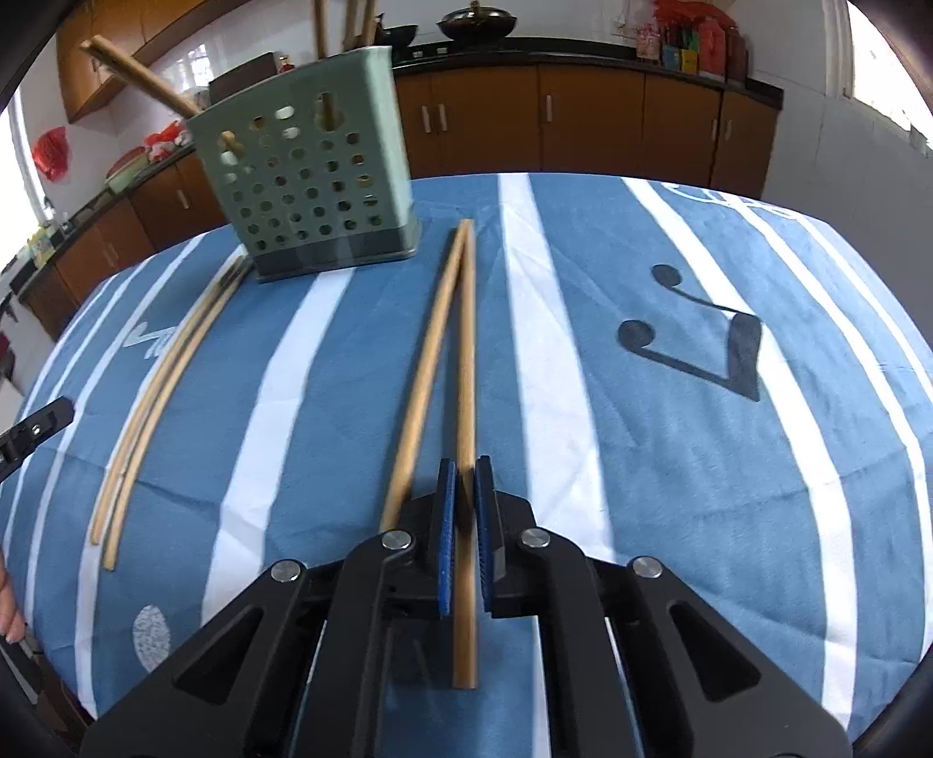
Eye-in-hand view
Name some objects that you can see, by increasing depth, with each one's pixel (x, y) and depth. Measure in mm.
green plastic utensil holder: [308, 165], 174 mm
brown wooden cabinet: [680, 129], 992 mm
brown wooden cabinet: [592, 118], 1022 mm
brown wooden cabinet: [420, 122], 1049 mm
brown wooden cabinet: [488, 119], 1052 mm

